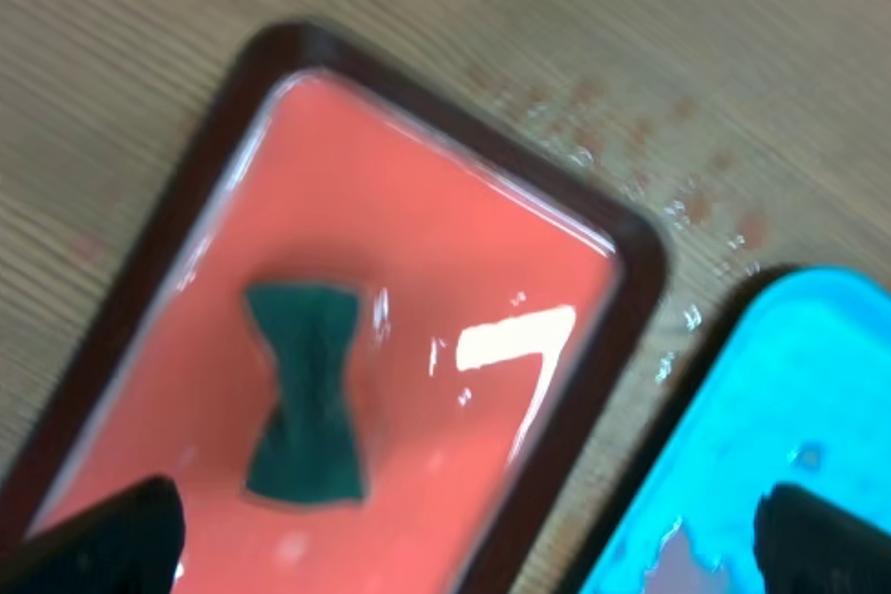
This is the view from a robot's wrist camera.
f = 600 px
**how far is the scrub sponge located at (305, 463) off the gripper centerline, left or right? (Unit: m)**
0.064 metres left

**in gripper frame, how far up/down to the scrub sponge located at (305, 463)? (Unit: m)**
0.087 metres down

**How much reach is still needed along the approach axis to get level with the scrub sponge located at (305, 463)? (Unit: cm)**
10.8 centimetres

